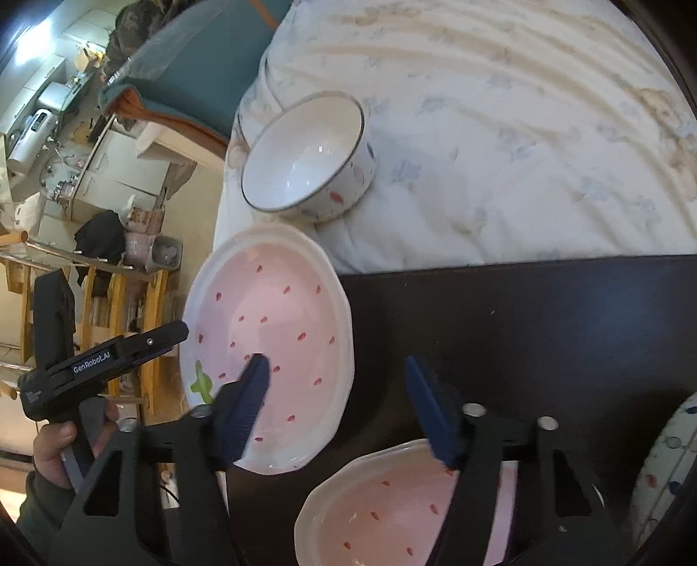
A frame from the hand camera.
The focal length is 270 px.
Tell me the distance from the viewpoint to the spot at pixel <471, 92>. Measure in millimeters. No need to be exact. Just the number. 162
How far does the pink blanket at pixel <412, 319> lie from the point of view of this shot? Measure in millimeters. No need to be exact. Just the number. Not in this picture.
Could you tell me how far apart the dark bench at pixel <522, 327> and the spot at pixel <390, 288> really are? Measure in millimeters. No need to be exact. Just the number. 88
